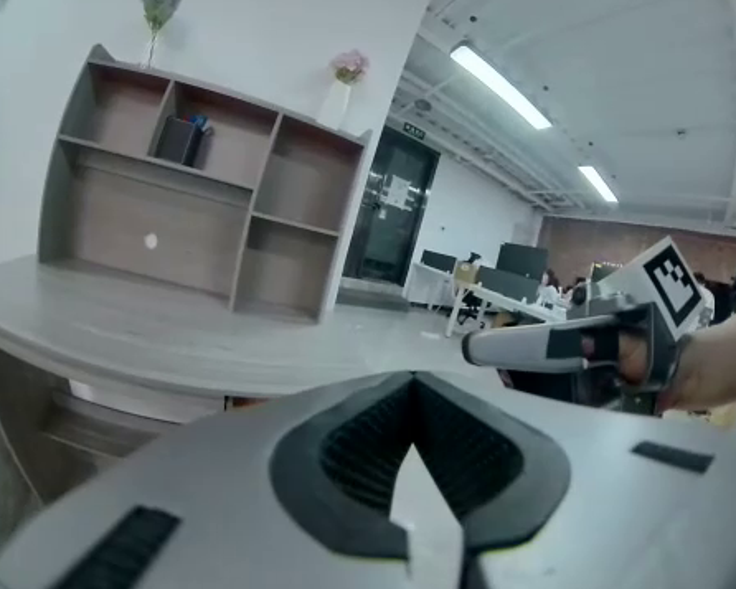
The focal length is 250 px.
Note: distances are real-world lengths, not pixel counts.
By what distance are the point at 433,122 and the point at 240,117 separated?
2.25 m

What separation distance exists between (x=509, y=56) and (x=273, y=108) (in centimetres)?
165.9

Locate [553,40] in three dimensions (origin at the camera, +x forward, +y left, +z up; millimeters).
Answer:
(734, -1043, 1468)

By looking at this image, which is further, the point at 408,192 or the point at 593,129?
the point at 408,192

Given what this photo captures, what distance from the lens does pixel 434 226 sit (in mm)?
2793

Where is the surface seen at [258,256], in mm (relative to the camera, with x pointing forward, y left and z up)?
(679, 308, 99)

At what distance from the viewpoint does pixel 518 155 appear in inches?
82.09

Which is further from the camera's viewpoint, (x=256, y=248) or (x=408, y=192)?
(x=408, y=192)

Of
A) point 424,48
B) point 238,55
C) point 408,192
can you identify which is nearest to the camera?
point 238,55

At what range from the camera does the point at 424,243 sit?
9.252ft

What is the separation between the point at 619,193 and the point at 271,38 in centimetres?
362.0

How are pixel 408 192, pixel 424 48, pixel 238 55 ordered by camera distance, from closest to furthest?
pixel 238 55 → pixel 424 48 → pixel 408 192

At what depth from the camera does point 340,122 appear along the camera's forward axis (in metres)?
0.64

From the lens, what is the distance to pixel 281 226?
2.228 ft

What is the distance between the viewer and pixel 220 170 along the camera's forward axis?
575mm

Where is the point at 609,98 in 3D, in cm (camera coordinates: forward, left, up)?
(89.6, -166.1, 133.0)

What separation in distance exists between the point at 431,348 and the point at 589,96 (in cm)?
229.1

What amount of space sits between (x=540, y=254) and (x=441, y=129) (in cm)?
168.5

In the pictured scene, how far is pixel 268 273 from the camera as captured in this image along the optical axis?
704 millimetres

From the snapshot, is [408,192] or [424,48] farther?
[408,192]

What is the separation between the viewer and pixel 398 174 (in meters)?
2.52

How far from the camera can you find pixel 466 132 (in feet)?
6.83

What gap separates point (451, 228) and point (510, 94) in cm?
187.1
